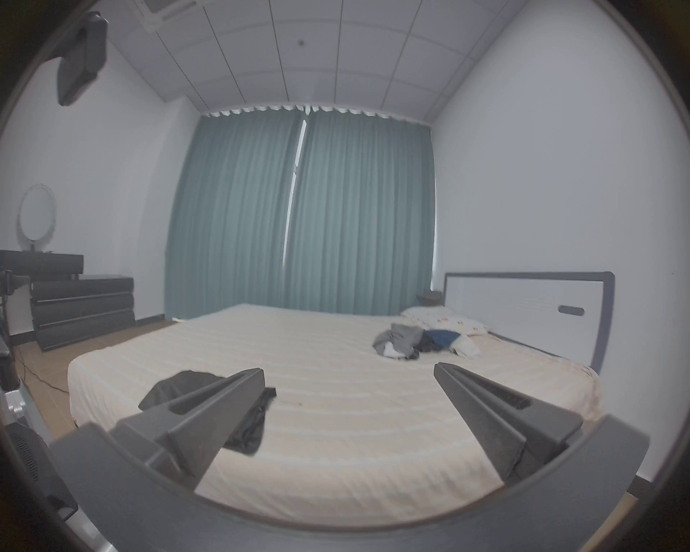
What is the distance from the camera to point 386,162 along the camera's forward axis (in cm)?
198.9

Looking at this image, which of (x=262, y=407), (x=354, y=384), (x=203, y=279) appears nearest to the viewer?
(x=262, y=407)

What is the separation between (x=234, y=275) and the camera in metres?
1.89

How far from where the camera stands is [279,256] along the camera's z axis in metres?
1.93

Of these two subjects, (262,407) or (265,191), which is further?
(265,191)

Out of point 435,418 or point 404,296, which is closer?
point 435,418

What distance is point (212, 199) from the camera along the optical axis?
6.067ft

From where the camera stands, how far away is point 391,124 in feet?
6.52

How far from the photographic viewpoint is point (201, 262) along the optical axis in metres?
1.85

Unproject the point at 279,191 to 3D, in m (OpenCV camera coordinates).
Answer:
(-0.726, -0.947, 1.906)

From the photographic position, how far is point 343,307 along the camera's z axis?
6.560 ft

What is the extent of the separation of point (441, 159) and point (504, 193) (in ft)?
3.82

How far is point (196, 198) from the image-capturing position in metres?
1.82

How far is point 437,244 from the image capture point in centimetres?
199.0

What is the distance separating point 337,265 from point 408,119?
7.246 feet

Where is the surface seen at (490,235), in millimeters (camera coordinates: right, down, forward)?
(1115, -313, 1181)

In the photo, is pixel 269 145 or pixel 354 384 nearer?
pixel 354 384

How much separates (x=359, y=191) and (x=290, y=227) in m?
0.86

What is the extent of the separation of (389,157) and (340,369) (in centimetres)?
229.6

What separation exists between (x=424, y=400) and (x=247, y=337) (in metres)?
0.81

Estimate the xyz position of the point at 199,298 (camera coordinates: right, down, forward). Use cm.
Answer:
(-171.7, 26.2, 185.8)

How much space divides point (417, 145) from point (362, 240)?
1493 mm

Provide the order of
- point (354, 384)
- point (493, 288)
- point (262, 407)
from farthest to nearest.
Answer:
point (493, 288) → point (354, 384) → point (262, 407)
